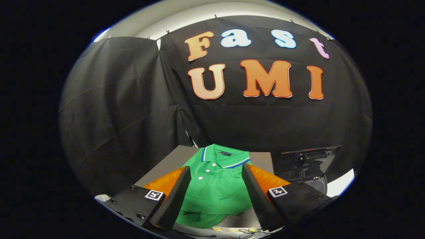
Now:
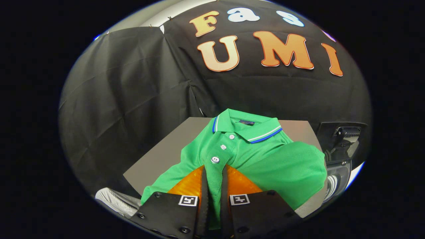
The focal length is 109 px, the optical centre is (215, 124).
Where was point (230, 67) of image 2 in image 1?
[215, 96]
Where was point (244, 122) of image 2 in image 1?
[224, 153]
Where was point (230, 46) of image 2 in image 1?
[217, 75]
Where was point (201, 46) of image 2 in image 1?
[192, 72]
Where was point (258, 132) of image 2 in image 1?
[232, 162]
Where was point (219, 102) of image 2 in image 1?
[204, 126]
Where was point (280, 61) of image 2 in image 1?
[260, 92]
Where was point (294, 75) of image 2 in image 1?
[272, 104]
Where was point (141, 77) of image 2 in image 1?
[135, 98]
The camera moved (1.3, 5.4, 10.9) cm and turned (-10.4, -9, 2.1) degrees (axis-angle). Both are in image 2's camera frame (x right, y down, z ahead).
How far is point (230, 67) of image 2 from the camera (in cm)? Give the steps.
Same point in image 1: (215, 96)
Lens distortion: too large to triangulate
Depth ≈ 69.1 cm
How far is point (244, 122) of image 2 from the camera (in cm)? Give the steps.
Same point in image 1: (224, 153)
Lens distortion: too large to triangulate
Depth ≈ 25.4 cm
